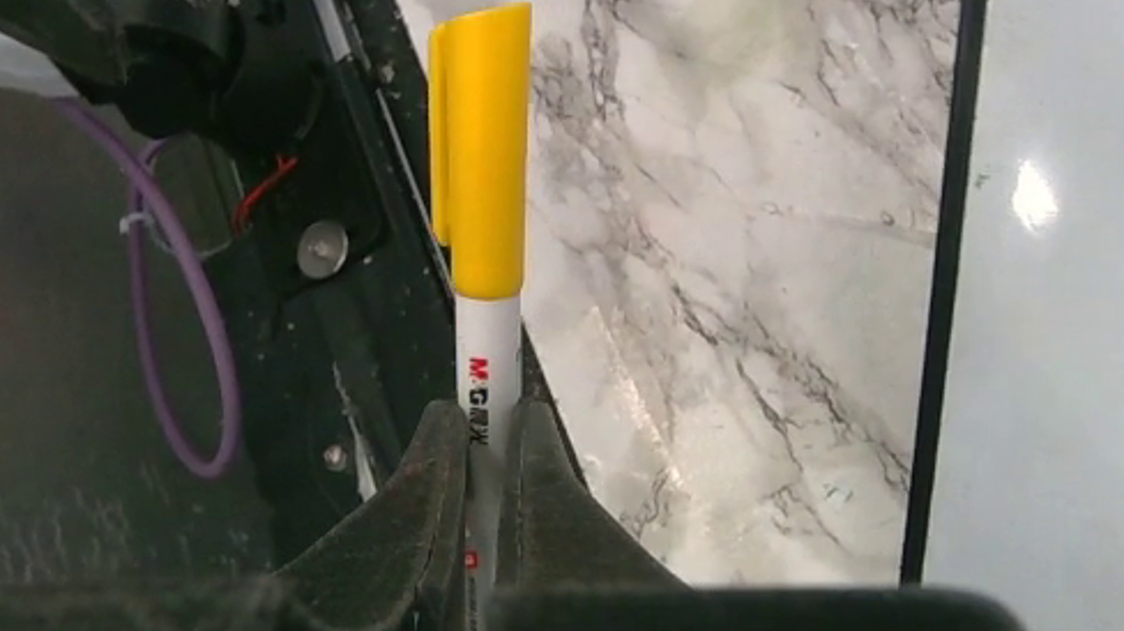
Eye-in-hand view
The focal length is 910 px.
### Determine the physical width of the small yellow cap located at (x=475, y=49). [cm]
1.4

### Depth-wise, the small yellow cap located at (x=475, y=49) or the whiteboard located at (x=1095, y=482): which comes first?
small yellow cap

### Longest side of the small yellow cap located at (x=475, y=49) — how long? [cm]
3.9

